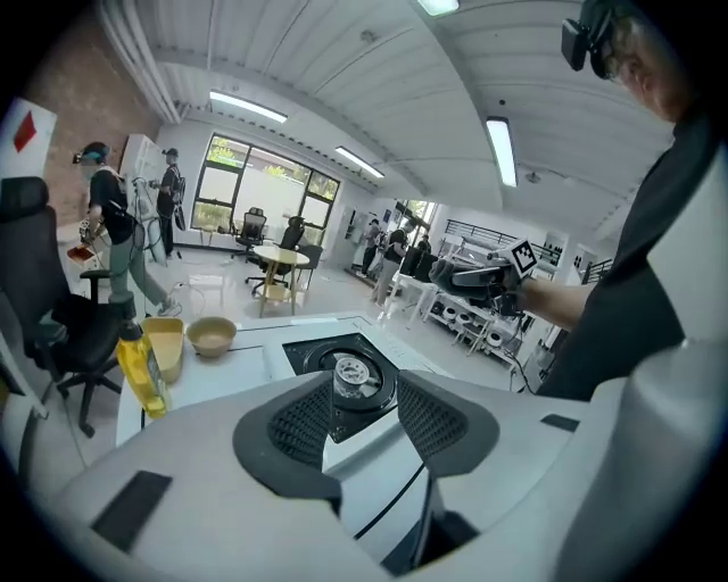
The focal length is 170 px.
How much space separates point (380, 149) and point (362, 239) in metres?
2.92

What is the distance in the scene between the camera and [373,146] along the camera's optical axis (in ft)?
8.86

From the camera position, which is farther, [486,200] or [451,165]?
[486,200]

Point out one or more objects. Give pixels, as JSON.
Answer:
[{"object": "bottle", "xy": [142, 368]}]

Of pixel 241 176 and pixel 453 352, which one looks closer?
pixel 453 352

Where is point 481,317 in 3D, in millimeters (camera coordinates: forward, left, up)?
(3077, -2382, -606)

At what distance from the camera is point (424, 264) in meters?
2.97

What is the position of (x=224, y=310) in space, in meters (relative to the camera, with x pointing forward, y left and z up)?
(1.628, 1.589, -0.261)

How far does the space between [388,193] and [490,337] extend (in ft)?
15.92

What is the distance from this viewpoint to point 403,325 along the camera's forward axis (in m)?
3.00

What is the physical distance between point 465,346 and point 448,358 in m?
0.93

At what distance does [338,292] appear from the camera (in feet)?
11.45

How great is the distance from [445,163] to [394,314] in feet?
10.18

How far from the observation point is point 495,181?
2334 mm

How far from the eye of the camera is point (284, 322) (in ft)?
1.81

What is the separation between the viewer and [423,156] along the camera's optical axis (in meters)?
2.65

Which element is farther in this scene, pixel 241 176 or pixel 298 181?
pixel 298 181

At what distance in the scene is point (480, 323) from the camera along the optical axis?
118.37 inches
